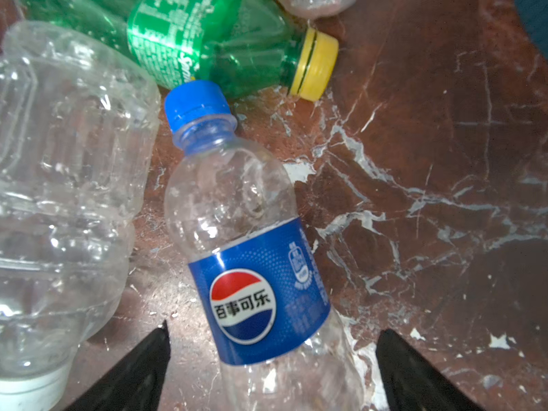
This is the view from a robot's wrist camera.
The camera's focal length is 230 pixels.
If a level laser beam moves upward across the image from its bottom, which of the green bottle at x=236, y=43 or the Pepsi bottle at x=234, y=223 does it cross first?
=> The Pepsi bottle.
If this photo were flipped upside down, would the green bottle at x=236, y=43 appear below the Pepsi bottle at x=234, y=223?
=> Yes.
